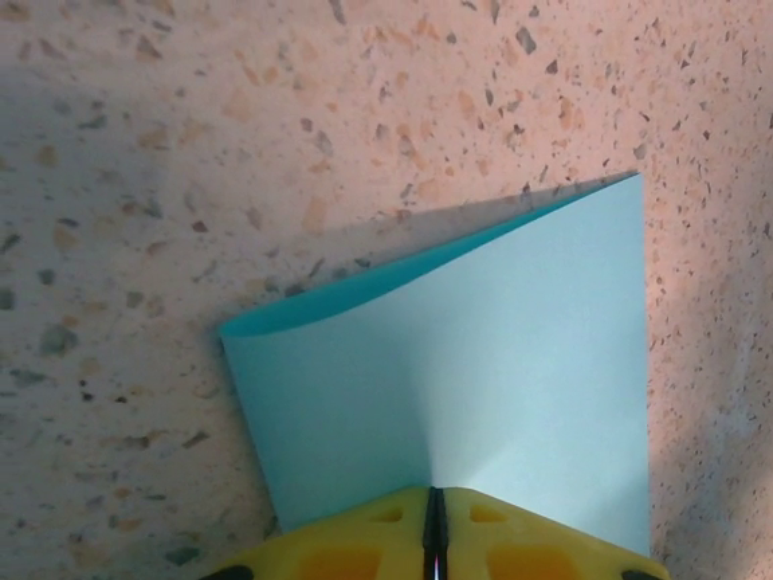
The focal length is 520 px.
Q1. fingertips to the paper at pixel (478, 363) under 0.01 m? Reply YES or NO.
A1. NO

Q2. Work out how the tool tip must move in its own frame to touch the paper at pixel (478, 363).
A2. 0.007 m right, 0.024 m up, 0.013 m forward

